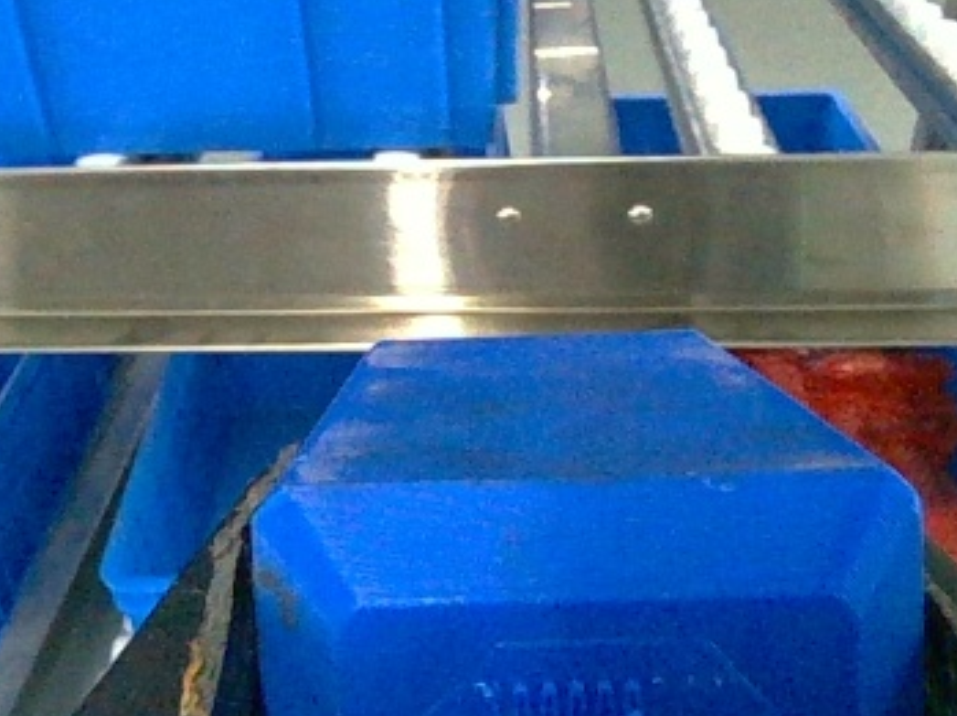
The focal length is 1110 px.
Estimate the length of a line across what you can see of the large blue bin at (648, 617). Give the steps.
Real size ≈ 4.5 cm
Endpoints: (259, 617), (922, 617)
Size in pixels = 922 − 259 = 663 px
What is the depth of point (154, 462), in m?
0.950
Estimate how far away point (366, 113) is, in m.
0.546
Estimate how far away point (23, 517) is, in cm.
106.1
